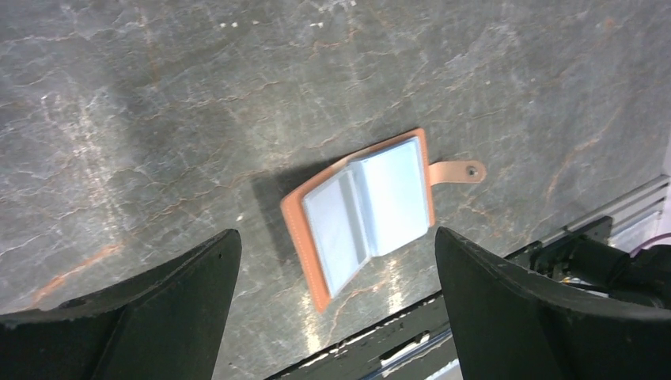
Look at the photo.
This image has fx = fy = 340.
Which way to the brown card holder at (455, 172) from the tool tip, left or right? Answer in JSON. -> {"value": "right"}
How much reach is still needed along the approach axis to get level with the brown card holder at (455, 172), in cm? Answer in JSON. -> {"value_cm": 13.9}
